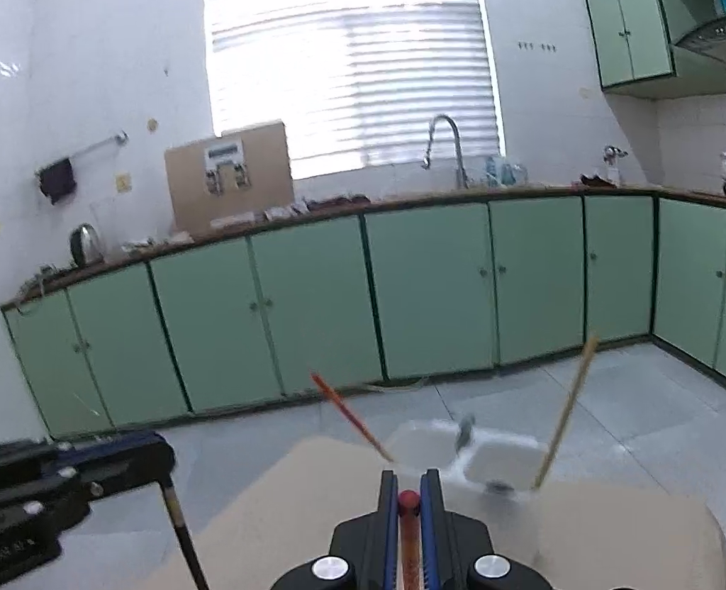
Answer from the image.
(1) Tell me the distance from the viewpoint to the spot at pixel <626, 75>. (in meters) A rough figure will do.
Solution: 1.80 m.
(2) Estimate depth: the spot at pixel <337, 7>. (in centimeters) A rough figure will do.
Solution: 190 cm from the camera.
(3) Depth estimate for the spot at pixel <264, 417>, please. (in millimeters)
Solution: I'd say 1751 mm.
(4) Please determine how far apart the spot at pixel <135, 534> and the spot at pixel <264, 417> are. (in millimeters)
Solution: Roughly 757 mm in a straight line.
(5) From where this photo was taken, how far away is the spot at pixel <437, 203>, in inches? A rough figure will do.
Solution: About 64 in.
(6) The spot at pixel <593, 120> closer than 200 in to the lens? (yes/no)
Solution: yes
